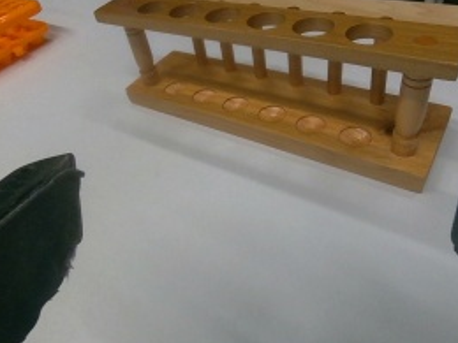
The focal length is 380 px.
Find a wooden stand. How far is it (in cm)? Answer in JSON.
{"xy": [370, 132], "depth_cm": 24.1}
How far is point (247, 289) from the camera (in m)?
0.196
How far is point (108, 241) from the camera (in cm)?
23.3
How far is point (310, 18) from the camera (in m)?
0.216
